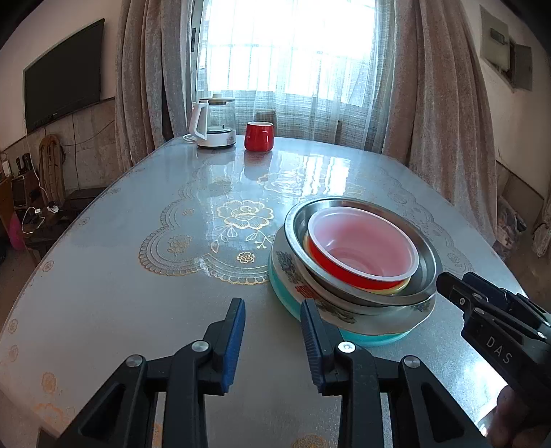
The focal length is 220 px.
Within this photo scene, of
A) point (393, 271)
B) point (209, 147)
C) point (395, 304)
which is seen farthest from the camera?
point (209, 147)

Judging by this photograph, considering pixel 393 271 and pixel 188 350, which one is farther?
pixel 393 271

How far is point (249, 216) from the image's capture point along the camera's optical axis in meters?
0.339

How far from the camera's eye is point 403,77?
75.9cm

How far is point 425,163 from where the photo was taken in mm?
863

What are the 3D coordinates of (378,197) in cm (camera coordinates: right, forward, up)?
(23.7, 46.6, 6.6)

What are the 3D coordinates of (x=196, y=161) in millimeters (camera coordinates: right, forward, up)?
(-209, 546, 170)

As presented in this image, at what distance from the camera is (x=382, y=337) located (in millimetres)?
151

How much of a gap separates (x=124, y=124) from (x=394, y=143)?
1.441 metres

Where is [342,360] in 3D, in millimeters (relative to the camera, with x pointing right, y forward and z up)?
(25, 67, -49)

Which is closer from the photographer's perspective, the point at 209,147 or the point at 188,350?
the point at 188,350

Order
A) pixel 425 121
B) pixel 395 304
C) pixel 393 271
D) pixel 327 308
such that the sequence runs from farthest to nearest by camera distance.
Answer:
pixel 425 121
pixel 393 271
pixel 327 308
pixel 395 304

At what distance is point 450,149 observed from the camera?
795mm

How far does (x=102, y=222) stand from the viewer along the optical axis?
0.961ft

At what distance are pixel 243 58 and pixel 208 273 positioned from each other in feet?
3.577

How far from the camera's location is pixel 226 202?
0.370m

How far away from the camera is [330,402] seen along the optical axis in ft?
0.418

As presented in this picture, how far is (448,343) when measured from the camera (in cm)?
16.7

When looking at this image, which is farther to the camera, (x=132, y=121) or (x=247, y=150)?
(x=132, y=121)

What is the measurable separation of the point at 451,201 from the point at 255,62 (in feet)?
3.961

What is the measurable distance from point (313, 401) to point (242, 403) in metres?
0.056

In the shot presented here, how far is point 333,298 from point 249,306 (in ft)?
0.274

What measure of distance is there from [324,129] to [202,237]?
1.005 m
